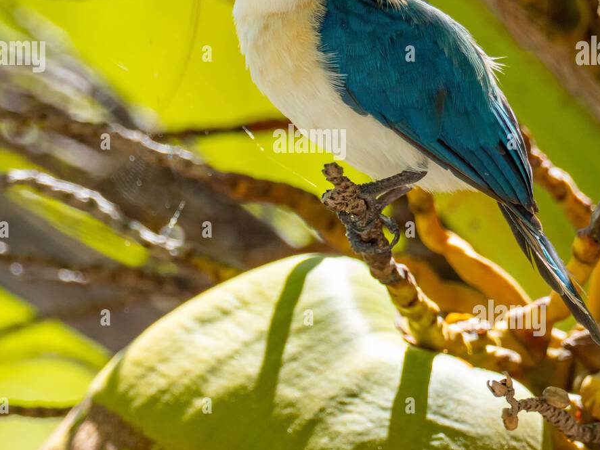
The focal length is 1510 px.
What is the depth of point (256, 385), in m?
0.498
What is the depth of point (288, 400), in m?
0.493
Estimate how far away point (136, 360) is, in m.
0.515
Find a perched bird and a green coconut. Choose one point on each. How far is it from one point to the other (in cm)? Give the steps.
Perched bird: at (371, 61), depth ≈ 51.2 cm
Green coconut: at (291, 390), depth ≈ 49.6 cm
Offset in the image plane ≈ 11.3 cm
Depth offset = 51.2 - 49.6 = 1.6 cm
Straight-line distance = sqrt(offset in the image plane^2 + depth offset^2) = sqrt(11.3^2 + 1.6^2) = 11.4 cm
